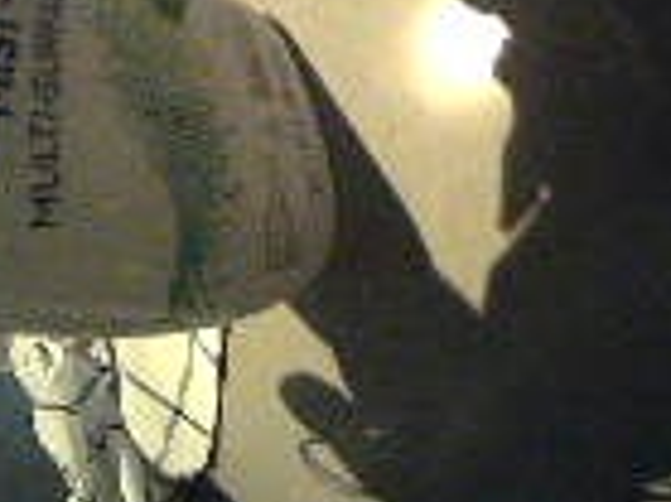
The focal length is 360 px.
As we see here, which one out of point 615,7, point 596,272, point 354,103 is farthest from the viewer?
point 354,103

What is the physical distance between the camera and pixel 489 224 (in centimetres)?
8.5

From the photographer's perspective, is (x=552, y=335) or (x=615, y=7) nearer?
(x=615, y=7)

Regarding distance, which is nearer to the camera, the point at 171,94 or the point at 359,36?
the point at 171,94

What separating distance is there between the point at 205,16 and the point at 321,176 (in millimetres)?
53

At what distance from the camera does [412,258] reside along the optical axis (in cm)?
9.9

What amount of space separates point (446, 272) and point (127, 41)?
8.9 centimetres

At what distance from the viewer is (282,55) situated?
3.75 inches

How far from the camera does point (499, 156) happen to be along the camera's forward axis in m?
0.08

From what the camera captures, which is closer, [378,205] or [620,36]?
[620,36]

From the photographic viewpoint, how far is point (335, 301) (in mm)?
117

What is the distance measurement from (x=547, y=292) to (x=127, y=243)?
0.285ft

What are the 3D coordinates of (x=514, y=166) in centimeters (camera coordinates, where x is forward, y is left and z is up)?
(7.7, -4.1, 1.7)

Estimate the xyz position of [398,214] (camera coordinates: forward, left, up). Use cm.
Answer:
(9.8, -1.6, 0.9)

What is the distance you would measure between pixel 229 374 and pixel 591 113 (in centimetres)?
16.0

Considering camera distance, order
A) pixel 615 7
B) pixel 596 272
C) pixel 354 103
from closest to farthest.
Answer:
pixel 615 7
pixel 596 272
pixel 354 103

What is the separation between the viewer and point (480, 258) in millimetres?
89

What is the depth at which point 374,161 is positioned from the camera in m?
0.10

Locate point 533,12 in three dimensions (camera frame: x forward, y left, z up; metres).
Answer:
(0.063, -0.046, 0.050)

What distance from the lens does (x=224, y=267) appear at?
81mm

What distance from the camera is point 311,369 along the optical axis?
13.1cm
